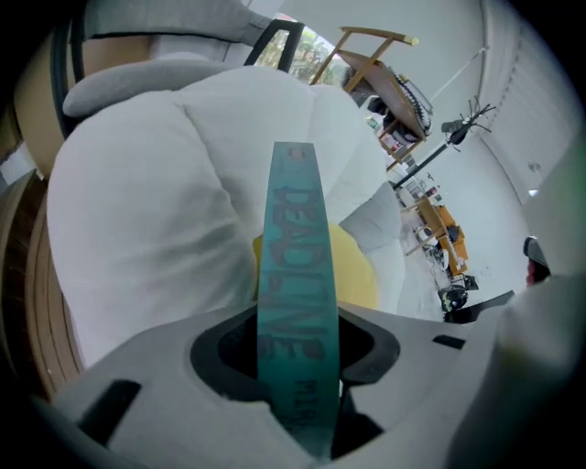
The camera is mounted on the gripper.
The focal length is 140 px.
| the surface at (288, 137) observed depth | 0.21 metres |
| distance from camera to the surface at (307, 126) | 0.23 metres |
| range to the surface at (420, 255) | 1.61 metres |
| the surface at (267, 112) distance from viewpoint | 0.16 metres |
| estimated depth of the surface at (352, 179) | 0.42 metres |
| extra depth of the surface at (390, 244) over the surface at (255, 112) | 0.35 metres |
